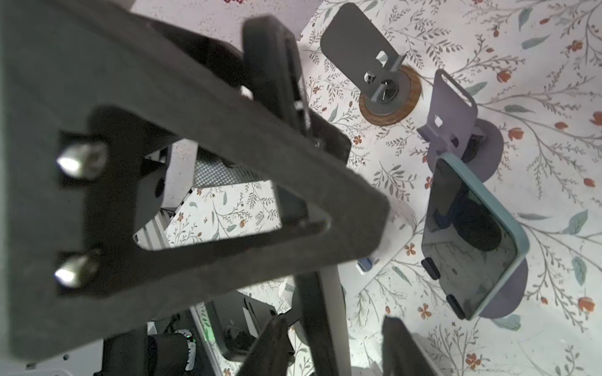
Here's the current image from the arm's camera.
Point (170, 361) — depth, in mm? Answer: 437 mm
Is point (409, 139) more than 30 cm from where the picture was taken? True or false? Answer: true
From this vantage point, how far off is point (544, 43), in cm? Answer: 31.3 cm
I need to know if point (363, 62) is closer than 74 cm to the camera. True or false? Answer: true
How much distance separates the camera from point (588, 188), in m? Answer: 0.261 m
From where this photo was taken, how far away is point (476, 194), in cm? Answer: 16.0 cm
